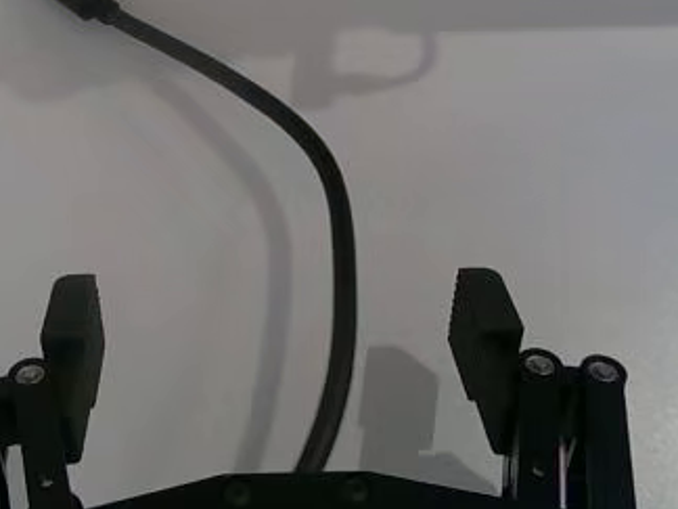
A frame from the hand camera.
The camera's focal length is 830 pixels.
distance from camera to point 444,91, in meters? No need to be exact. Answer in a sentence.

From the viewpoint of this photo, point 444,91 is 0.24 meters away.

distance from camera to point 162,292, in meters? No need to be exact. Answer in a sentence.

From the viewpoint of this photo, point 162,292 is 0.21 meters away.

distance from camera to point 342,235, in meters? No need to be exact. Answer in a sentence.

From the viewpoint of this photo, point 342,235 is 0.22 meters away.

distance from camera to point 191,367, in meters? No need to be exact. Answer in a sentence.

From the viewpoint of this photo, point 191,367 is 0.20 meters away.

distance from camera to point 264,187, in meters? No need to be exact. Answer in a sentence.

From the viewpoint of this photo, point 264,187 is 0.22 meters away.

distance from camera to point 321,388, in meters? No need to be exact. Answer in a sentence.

From the viewpoint of this photo, point 321,388 is 0.20 meters away.

